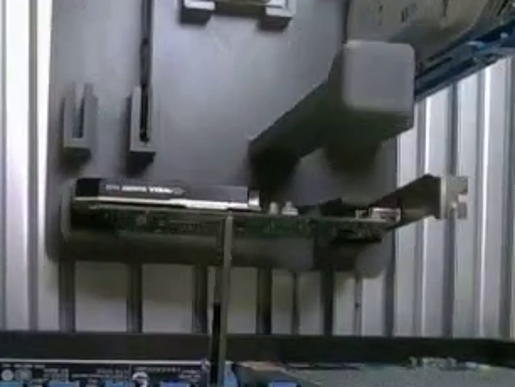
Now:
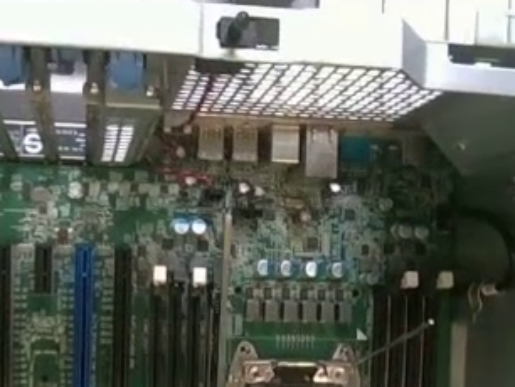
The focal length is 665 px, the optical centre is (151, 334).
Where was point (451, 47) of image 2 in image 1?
out of view
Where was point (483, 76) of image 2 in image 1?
out of view
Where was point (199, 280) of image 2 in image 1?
out of view
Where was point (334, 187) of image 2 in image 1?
out of view
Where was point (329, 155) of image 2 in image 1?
out of view
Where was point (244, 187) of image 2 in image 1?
out of view
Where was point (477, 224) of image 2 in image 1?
out of view
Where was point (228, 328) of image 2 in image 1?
out of view
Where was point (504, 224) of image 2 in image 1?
out of view
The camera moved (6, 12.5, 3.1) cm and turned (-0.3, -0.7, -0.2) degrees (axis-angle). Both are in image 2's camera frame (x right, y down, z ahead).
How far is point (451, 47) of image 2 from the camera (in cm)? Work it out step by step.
Same point in image 1: out of view, so can't triangulate
Estimated depth ≈ 22.9 cm
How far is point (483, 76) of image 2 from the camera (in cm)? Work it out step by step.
Same point in image 1: out of view, so can't triangulate
Estimated depth ≈ 22.8 cm
